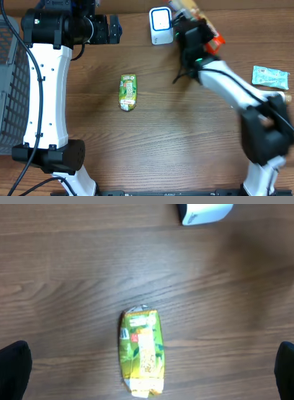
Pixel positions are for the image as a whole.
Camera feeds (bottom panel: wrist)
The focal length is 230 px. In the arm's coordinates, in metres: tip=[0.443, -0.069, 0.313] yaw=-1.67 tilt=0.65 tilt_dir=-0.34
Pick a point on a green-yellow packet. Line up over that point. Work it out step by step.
Green-yellow packet: at (142, 352)
Where the gripper would land: (115, 321)
Error right in the picture ≈ 0.044 m
Error up in the picture ≈ -0.046 m
Picture right, in the arm's axes = (cos(yaw), sin(yaw)) = (cos(-1.67), sin(-1.67)) = (-0.099, -0.995)
Picture up, in the arm's axes = (-sin(yaw), cos(yaw)) = (0.995, -0.099)
Move = error right × picture right + error up × picture up = 0.044 × (-0.099, -0.995) + (-0.046) × (0.995, -0.099) = (-0.050, -0.039) m
New position = tip + move = (0.443, -0.069) + (-0.050, -0.039) = (0.393, -0.108) m
Distance to move = √((-0.050)² + (-0.039)²) = 0.063 m
Lined up already (within 0.02 m)? 0.063 ≥ 0.02, so no
